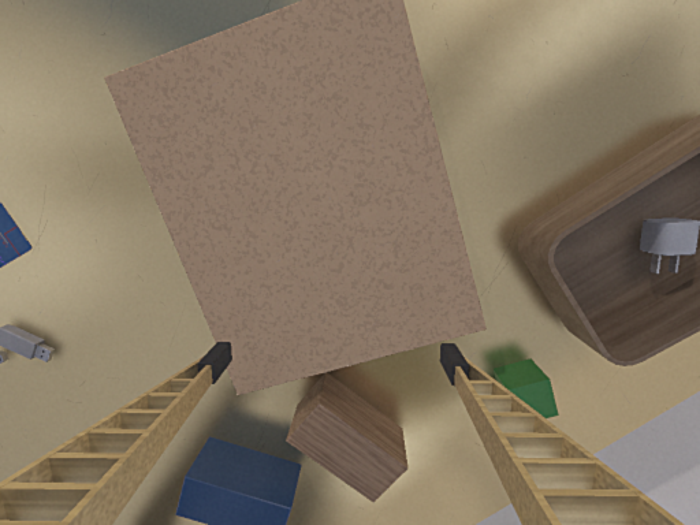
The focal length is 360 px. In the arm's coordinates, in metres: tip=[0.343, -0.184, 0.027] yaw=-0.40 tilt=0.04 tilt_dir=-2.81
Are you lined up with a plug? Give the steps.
Plug: at (669, 239)
Where the gripper would land: (347, 286)
Error right in the image ≈ 0.219 m
Error up in the image ≈ 0.033 m
Image right, in the arm's axes = (cos(yaw), sin(yaw)) = (cos(-0.40), sin(-0.40)) = (0.921, -0.389)
Image up, in the arm's axes = (-sin(yaw), cos(yaw)) = (0.389, 0.921)
Move = error right * image right + error up * image up = 0.219 * (0.921, -0.389) + 0.033 * (0.389, 0.921) = (0.215, -0.055) m
New position = tip + move = (0.343, -0.184) + (0.215, -0.055) = (0.558, -0.239) m
Length of the move = sqrt(0.215^2 + (-0.055)^2) = 0.222 m
Lined up (within 0.02 m)? 0.222 >= 0.02, so no
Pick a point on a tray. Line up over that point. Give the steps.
Tray: at (615, 256)
Where the gripper would land: (347, 286)
Error right in the image ≈ 0.202 m
Error up in the image ≈ 0.016 m
Image right, in the arm's axes = (cos(yaw), sin(yaw)) = (cos(-0.40), sin(-0.40)) = (0.921, -0.389)
Image up, in the arm's axes = (-sin(yaw), cos(yaw)) = (0.389, 0.921)
Move = error right * image right + error up * image up = 0.202 * (0.921, -0.389) + 0.016 * (0.389, 0.921) = (0.192, -0.064) m
New position = tip + move = (0.343, -0.184) + (0.192, -0.064) = (0.535, -0.248) m
Length of the move = sqrt(0.192^2 + (-0.064)^2) = 0.202 m
Lined up already (within 0.02 m)? 0.202 >= 0.02, so no
